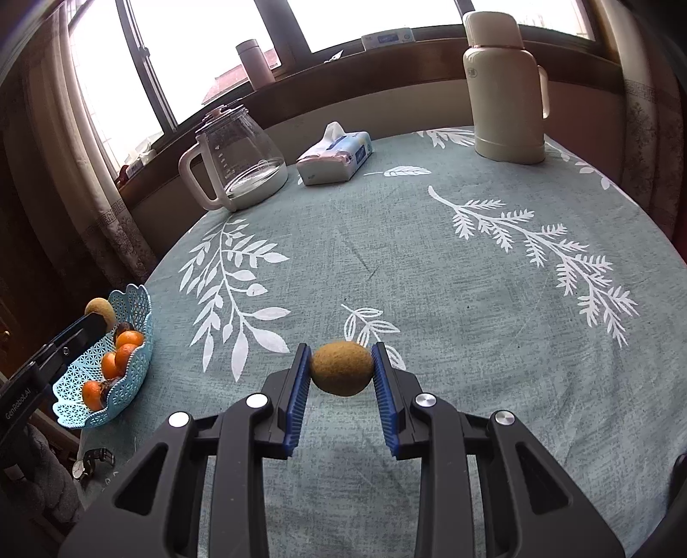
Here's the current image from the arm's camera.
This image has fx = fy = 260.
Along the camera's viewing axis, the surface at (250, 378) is 19.4 cm out.
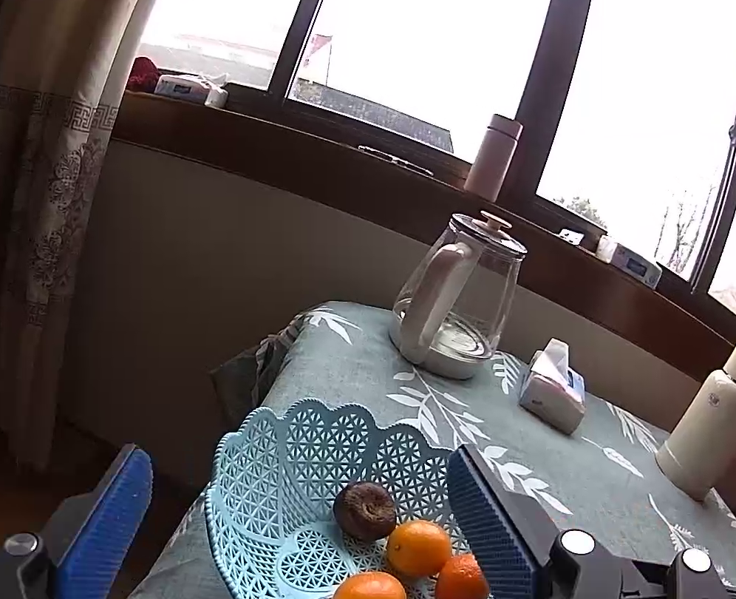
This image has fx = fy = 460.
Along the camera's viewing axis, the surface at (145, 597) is 17.4 cm out.
